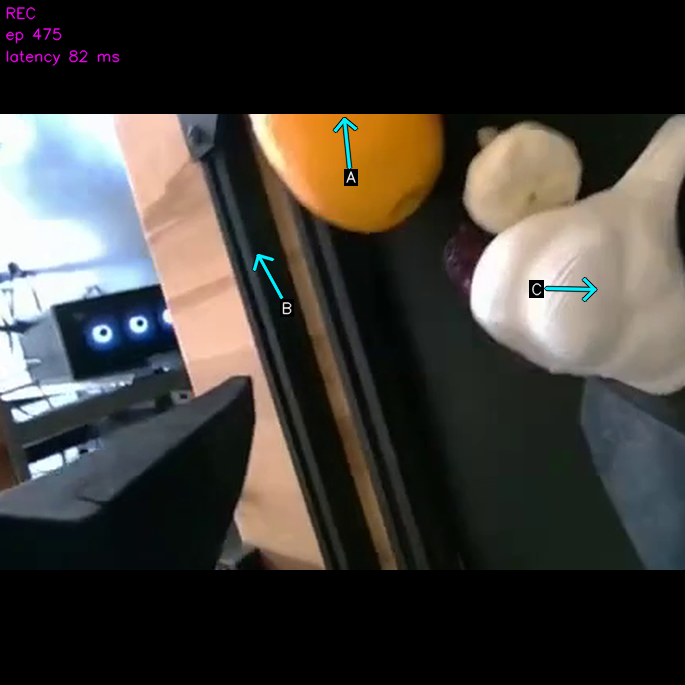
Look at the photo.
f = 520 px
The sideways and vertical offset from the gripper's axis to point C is 4 centimetres right and 2 centimetres up.
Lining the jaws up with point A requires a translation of 2 centimetres left and 6 centimetres up.
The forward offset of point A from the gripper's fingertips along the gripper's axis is 6 centimetres.
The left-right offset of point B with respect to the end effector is 7 centimetres left.
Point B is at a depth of 25 centimetres.
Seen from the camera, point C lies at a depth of 12 centimetres.
